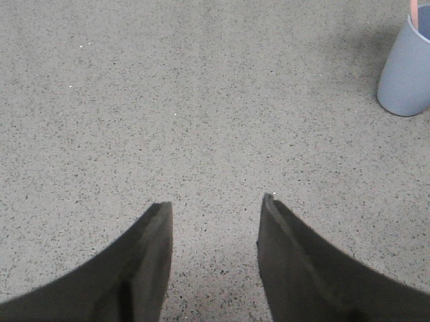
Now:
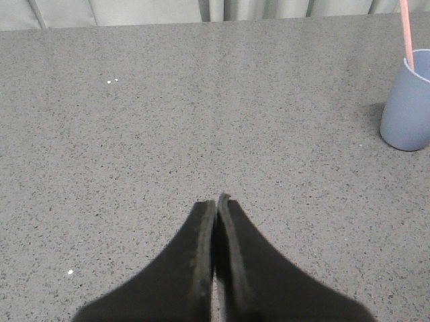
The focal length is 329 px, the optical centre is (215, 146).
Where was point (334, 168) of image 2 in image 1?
[328, 139]
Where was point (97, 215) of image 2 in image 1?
[77, 202]
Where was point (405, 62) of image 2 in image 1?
[409, 20]
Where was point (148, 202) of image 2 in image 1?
[131, 186]
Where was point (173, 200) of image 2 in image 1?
[157, 181]
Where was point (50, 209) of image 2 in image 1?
[26, 197]
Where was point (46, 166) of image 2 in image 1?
[17, 148]
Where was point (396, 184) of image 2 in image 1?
[391, 154]
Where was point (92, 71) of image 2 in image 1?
[61, 33]
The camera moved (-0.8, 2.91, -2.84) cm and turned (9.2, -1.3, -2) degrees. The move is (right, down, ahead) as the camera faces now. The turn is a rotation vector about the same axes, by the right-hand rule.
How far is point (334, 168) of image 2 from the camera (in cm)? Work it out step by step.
In image 1: (328, 139)
Lens distortion: small
Corrected for the turn = (328, 139) rotated by (-9.2, 1.3, 2) degrees = (337, 196)
Parallax in y = 196 - 168 = 28 px
Pixels from centre = 196 - 146 = 50 px
Depth = (focal length * move down - pixels from centre * move ahead) / parallax = (329 * 2.91 - 50 * (-2.84)) / 28 = (957.39 - (-142)) / 28 = 1099.39 / 28 = 39.3 cm
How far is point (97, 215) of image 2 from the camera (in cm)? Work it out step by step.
In image 1: (77, 202)
Lens distortion: small
Corrected for the turn = (77, 202) rotated by (-9.2, 1.3, 2) degrees = (78, 253)
Parallax in y = 253 - 215 = 38 px
Pixels from centre = 253 - 146 = 107 px
Depth = (focal length * move down - pixels from centre * move ahead) / parallax = (329 * 2.91 - 107 * (-2.84)) / 38 = (957.39 - (-303.88)) / 38 = 1261.27 / 38 = 33.2 cm
